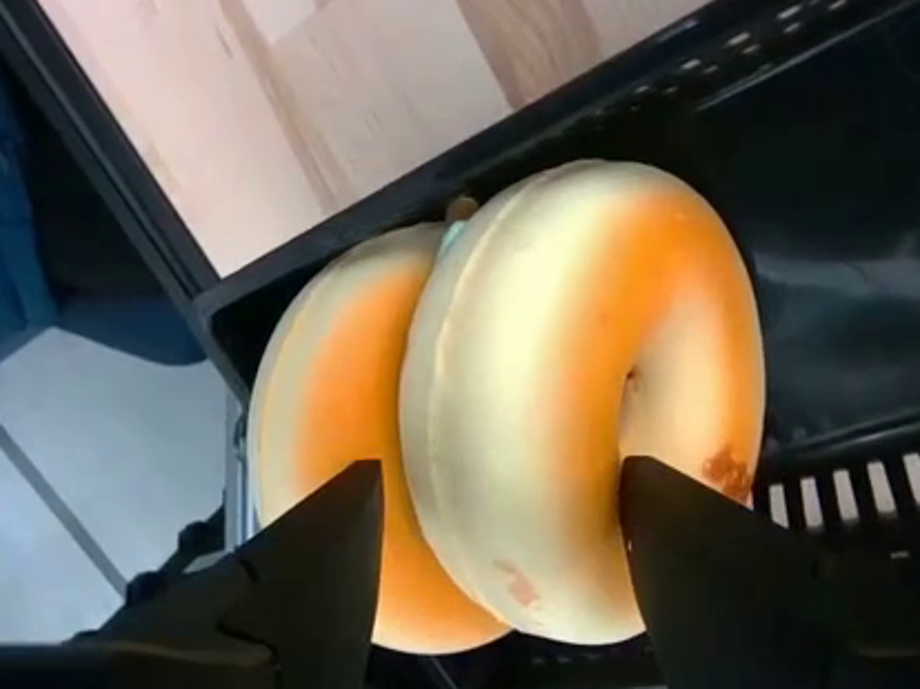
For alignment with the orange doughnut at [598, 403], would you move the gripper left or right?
right
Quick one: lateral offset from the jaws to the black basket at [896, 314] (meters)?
0.083 right
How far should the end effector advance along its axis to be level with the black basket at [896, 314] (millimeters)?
49
